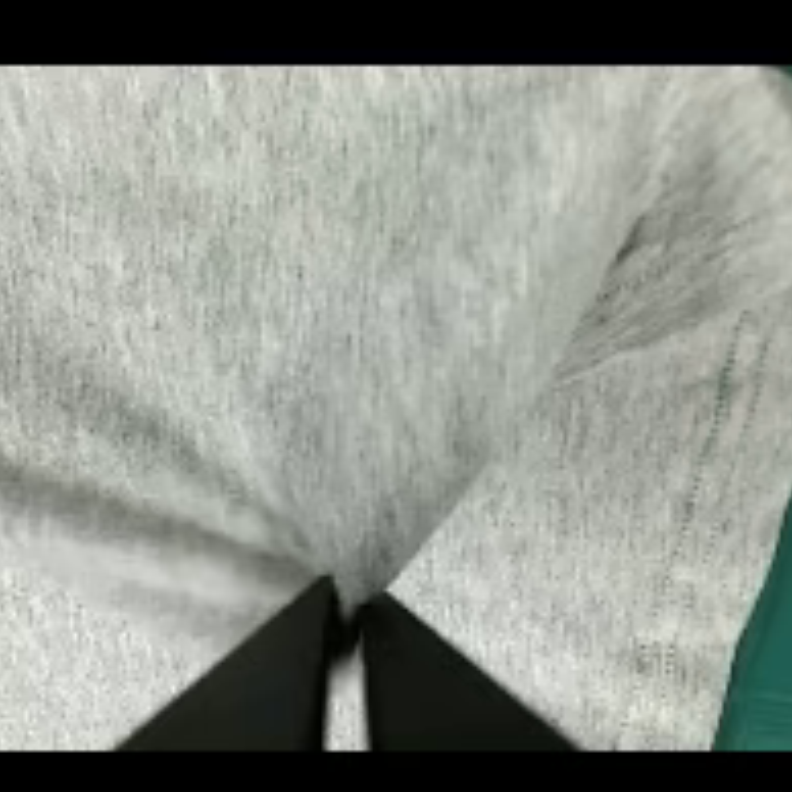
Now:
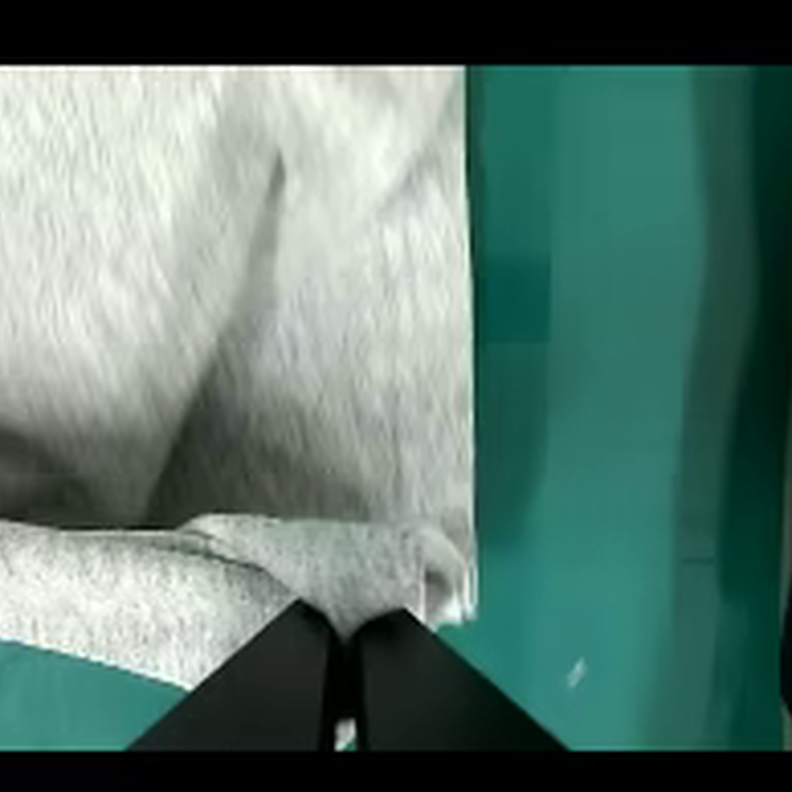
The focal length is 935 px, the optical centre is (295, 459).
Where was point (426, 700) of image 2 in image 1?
on the gripper
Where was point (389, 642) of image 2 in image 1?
on the gripper
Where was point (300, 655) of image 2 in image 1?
on the gripper
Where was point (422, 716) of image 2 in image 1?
on the gripper
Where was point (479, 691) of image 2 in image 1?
on the gripper
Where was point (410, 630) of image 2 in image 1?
on the gripper
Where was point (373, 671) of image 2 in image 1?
on the gripper
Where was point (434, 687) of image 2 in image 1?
on the gripper
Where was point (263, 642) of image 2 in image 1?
on the gripper
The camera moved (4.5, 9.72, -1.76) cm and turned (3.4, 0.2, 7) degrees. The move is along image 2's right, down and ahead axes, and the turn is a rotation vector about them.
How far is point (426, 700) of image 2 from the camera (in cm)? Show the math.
Same point in image 1: it moves with the camera, so can't triangulate
Depth by eye ≈ 11.7 cm
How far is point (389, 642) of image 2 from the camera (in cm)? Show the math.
Same point in image 1: it moves with the camera, so can't triangulate
Depth by eye ≈ 13.6 cm
